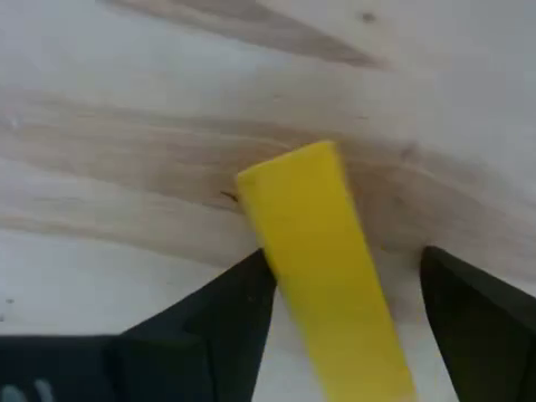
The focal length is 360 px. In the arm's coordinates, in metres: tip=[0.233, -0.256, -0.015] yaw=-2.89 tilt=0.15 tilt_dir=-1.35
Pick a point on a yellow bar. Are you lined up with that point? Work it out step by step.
Yellow bar: pixel (321, 278)
Where the gripper would land: (348, 265)
Offset right in the image ≈ -0.009 m
Offset up in the image ≈ 0.003 m
Image right, in the arm's axes = (cos(yaw), sin(yaw)) = (cos(-2.89), sin(-2.89)) = (-0.969, -0.249)
Image up, in the arm's axes = (-sin(yaw), cos(yaw)) = (0.249, -0.969)
Move = offset right × image right + offset up × image up = -0.009 × (-0.969, -0.249) + 0.003 × (0.249, -0.969) = (0.009, -0.001) m
Target = tip + move = (0.233, -0.256) + (0.009, -0.001) = (0.242, -0.257) m
Distance to move = √(0.009² + (-0.001)²) = 0.009 m
Lined up (within 0.02 m)? 0.009 < 0.02, so yes
